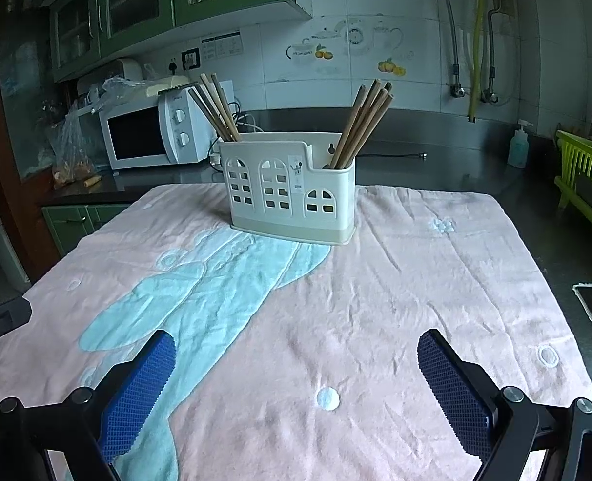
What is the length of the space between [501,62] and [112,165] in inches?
59.15

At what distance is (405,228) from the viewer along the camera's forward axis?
1.440 ft

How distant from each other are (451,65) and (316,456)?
115.4cm

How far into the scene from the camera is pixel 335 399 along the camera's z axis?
0.219m

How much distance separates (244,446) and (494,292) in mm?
312

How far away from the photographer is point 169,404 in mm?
218

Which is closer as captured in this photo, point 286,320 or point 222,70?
point 286,320

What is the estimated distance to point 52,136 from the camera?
37.00 inches

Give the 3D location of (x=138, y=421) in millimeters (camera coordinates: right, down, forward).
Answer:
(-49, 56, 72)

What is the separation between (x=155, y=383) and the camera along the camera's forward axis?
0.089 meters

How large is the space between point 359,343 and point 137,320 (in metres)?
0.250

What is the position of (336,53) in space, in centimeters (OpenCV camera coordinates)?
(14.6, -67.5, 92.7)

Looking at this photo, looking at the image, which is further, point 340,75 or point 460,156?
point 340,75

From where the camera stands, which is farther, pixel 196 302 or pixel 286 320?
pixel 196 302

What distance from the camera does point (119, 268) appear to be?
1.309ft

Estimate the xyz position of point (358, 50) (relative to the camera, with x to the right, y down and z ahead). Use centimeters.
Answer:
(22.2, -68.0, 90.1)

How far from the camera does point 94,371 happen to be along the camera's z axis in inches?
9.54

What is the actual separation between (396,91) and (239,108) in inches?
23.29

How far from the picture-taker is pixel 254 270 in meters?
0.378

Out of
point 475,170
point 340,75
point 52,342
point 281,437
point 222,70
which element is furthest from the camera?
point 222,70

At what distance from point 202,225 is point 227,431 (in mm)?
365

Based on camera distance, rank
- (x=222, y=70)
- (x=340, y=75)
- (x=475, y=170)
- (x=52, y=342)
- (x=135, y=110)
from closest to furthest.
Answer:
(x=52, y=342) < (x=475, y=170) < (x=135, y=110) < (x=340, y=75) < (x=222, y=70)

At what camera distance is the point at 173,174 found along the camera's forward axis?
2.816 ft
